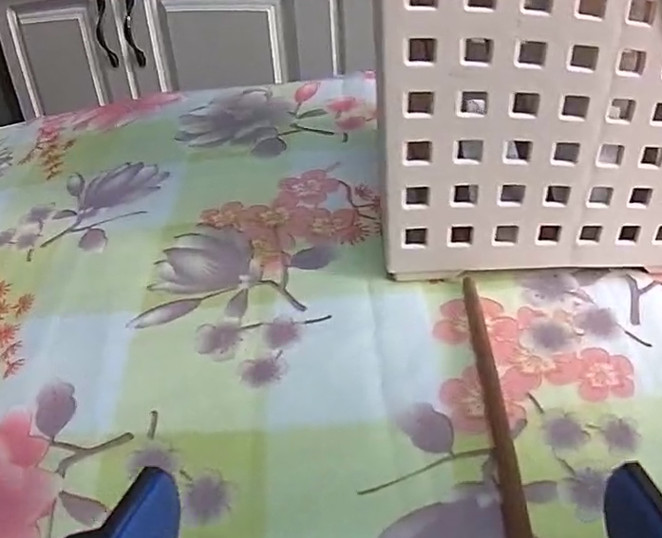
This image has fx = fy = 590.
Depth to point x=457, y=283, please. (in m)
0.226 metres
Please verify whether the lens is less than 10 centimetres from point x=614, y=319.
no
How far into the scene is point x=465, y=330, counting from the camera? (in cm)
20.7 centimetres
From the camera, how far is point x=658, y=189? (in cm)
19.1 centimetres
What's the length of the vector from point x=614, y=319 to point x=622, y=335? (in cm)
0.9 centimetres
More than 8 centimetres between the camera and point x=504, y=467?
yes
